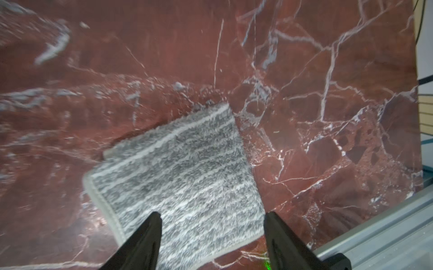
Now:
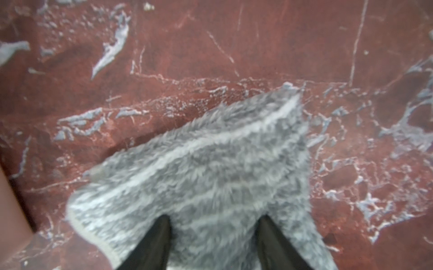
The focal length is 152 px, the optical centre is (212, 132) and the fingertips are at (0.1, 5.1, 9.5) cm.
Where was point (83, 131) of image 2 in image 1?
[24, 105]
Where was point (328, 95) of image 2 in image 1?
[202, 92]
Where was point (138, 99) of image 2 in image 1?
[73, 84]
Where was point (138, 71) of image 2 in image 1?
[75, 65]
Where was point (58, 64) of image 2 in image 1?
[5, 53]
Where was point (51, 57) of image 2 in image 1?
[0, 48]
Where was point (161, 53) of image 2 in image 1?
[93, 56]
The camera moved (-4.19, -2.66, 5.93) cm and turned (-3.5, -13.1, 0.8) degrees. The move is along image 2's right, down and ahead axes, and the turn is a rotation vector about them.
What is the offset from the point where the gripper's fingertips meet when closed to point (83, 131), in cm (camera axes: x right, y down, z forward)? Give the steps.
Same point in image 1: (24, 105)
Lens distortion: small
Corrected for the turn = (24, 105) rotated by (3.5, 13.1, -0.8) degrees = (92, 104)
Shift in y = 104 - 131 = -27 px
Pixels from centre = 104 - 132 = -28 px
Depth = (focal length * move down - pixels from centre * move ahead) / shift = (152 * (-2.66) - (-28) * 5.93) / (-27) = (-404.32 - (-166.04)) / (-27) = -238.28 / (-27) = 8.8 cm
Right of the camera = (x - centre x) * depth / focal length = (83 - 212) * 8.8 / 152 = -7.5 cm
Down from the camera = (y - centre y) * depth / focal length = (131 - 132) * 8.8 / 152 = -0.1 cm
From the fingertips = (right, down, depth) - fingertips = (-7.5, -0.1, 8.8) - (0.1, 5.1, 9.5) = (-7.6, -5.2, -0.7) cm
Between the fingers? no
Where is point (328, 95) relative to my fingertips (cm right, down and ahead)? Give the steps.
Same point in image 1: (202, 92)
Lens distortion: small
Corrected for the turn = (202, 92) rotated by (3.5, 13.1, -0.8) degrees = (236, 81)
Shift in x = 236 - 328 = -92 px
Pixels from centre = 236 - 212 = 24 px
Depth = (focal length * move right - pixels from centre * move ahead) / shift = (152 * (-4.19) - 24 * 5.93) / (-92) = (-636.88 - 142.32) / (-92) = -779.2 / (-92) = 8.5 cm
Right of the camera ~ 6.4 cm
Down from the camera ~ -1.9 cm
From the fingertips = (right, down, depth) - fingertips = (6.4, -1.9, 8.5) - (0.1, 5.1, 9.5) = (6.3, -7.0, -1.0) cm
Between the fingers? no
